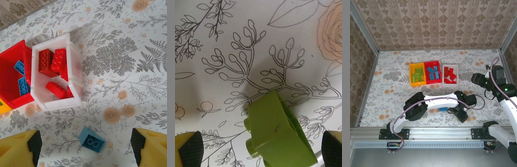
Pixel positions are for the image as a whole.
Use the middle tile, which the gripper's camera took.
1. Please identify which of point (329, 158) and point (315, 111) is nearest the camera. Tell me briefly.
That's point (329, 158).
2. Could you check if the green brick at (278, 140) is closer to the camera than 40 millimeters?
Nope
3. Along the viewing direction, how far away is point (240, 53)? Tell me briefly.
Around 91 millimeters.
